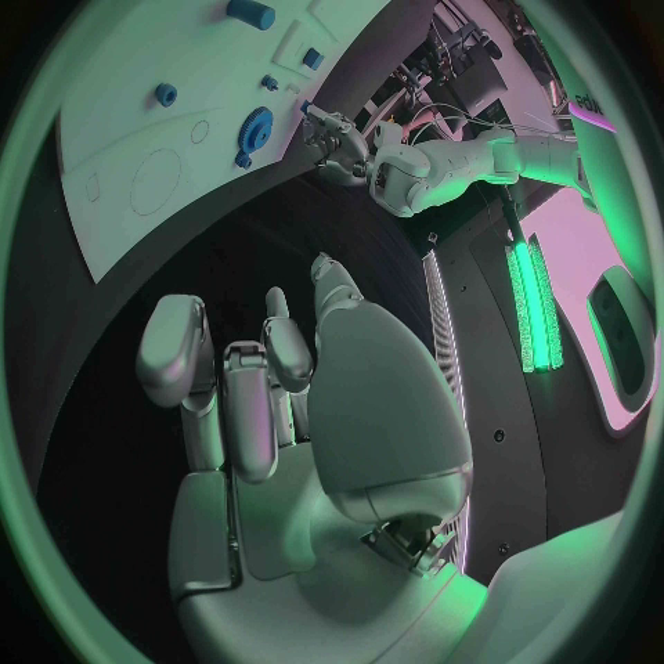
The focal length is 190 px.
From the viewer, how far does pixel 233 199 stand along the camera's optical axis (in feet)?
1.057

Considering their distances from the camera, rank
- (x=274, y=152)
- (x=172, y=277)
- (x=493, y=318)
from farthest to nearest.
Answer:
(x=493, y=318)
(x=274, y=152)
(x=172, y=277)

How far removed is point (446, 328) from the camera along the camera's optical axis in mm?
1642

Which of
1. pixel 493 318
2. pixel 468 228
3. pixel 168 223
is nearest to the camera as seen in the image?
pixel 168 223

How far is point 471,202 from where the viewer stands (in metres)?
1.998

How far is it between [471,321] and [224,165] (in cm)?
194.6

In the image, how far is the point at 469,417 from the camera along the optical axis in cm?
109.1

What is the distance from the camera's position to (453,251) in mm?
2090

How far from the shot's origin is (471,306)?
1.515m

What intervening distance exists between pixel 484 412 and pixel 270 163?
161.4cm

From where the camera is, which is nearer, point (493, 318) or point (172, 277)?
point (172, 277)

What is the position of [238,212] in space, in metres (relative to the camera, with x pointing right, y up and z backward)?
(-0.206, 0.224, -0.374)

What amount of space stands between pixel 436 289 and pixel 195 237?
7.738 feet

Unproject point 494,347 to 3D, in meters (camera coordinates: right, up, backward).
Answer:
(1.353, -0.103, -1.148)

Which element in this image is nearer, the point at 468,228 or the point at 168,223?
the point at 168,223

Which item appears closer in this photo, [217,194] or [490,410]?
[217,194]

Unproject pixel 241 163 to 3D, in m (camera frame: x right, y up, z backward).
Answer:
(-0.128, 0.201, -0.219)

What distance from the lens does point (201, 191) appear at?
19.7 cm

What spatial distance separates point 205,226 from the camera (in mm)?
284

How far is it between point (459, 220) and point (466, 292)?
3.883 ft

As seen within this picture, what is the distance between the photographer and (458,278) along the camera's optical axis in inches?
71.41

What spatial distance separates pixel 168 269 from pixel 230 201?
6.60 inches

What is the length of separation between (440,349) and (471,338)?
302 millimetres
